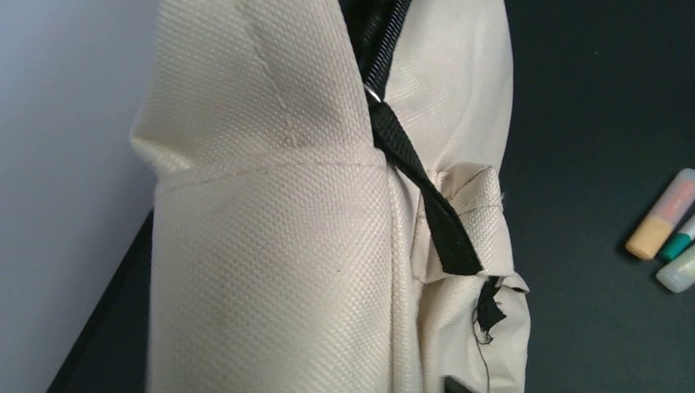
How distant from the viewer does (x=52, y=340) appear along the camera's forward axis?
0.441 meters

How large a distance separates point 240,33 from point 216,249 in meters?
0.043

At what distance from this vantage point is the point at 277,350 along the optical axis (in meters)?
0.067

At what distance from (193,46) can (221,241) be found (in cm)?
3.9

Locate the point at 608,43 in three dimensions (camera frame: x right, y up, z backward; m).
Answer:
(0.348, 0.210, -0.476)

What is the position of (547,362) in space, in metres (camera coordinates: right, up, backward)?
(0.188, -0.156, -0.338)

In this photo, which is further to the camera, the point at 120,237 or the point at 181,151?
the point at 120,237

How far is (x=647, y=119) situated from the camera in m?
0.419

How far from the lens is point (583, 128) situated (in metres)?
0.432

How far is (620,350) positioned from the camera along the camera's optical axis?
12.99 inches

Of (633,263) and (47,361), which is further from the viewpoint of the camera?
(47,361)

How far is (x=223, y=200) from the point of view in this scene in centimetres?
7.5

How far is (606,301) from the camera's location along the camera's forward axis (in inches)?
13.74

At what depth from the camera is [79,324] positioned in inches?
18.48

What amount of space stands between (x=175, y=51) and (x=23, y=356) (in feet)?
1.761

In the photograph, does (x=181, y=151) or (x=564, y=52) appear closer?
(x=181, y=151)

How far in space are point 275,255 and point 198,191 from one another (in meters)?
0.023

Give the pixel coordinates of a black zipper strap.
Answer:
[451,237]
